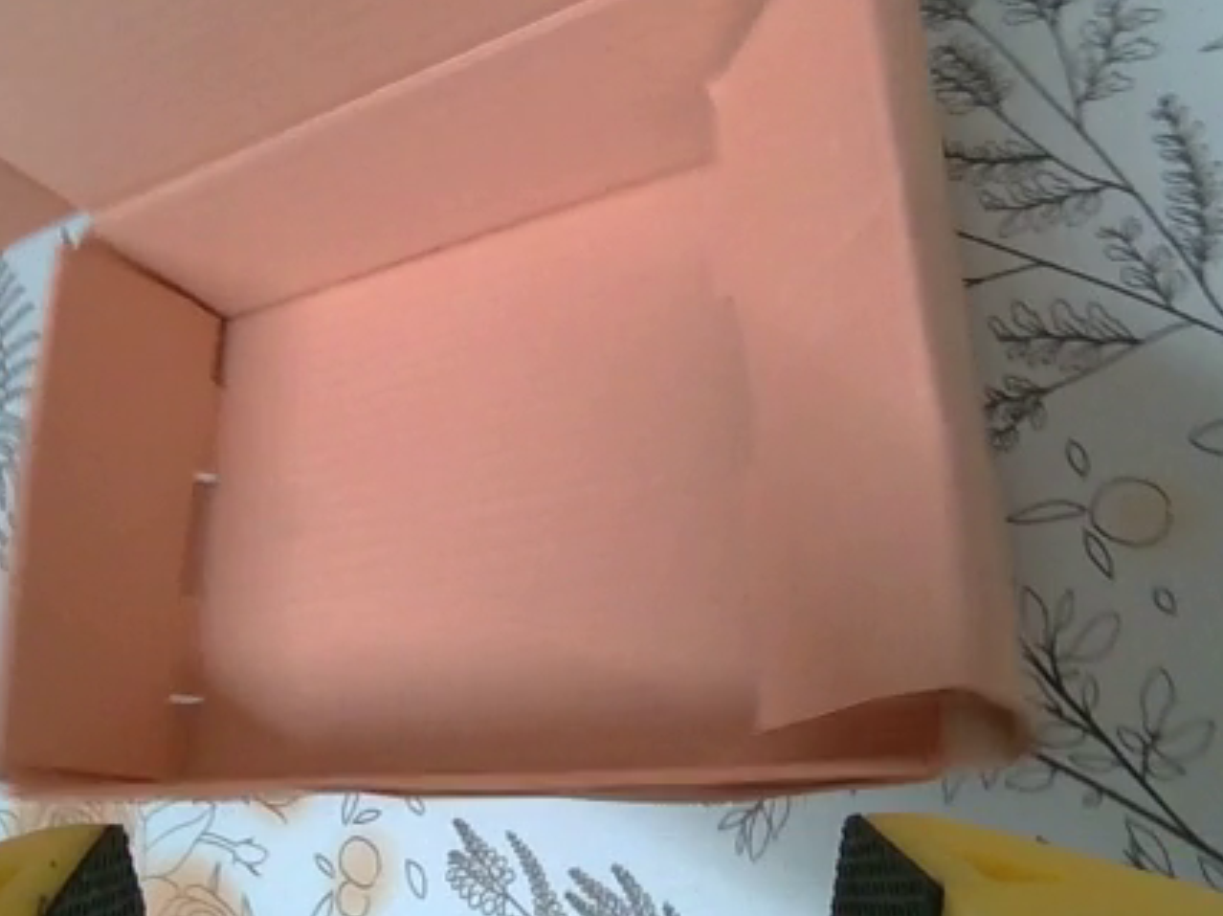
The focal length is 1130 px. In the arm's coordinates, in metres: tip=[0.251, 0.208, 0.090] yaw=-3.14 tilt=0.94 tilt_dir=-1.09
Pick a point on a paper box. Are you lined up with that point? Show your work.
Paper box: at (503, 432)
Spot straight below the gripper: (786, 862)
Error right in the picture: about -0.040 m
Error up in the picture: about 0.071 m
Picture right, in the arm's axes = (cos(yaw), sin(yaw)) = (cos(-3.14), sin(-3.14)) = (-1.000, -0.002)
Picture up, in the arm's axes = (-sin(yaw), cos(yaw)) = (0.002, -1.000)
Move = error right * picture right + error up * picture up = -0.040 * (-1.000, -0.002) + 0.071 * (0.002, -1.000) = (0.040, -0.071) m
Goal = tip + move = (0.251, 0.208) + (0.040, -0.071) = (0.291, 0.137) m
Distance to move = sqrt(0.040^2 + (-0.071)^2) = 0.081 m
Lined up (within 0.02 m)? 0.081 >= 0.02, so no
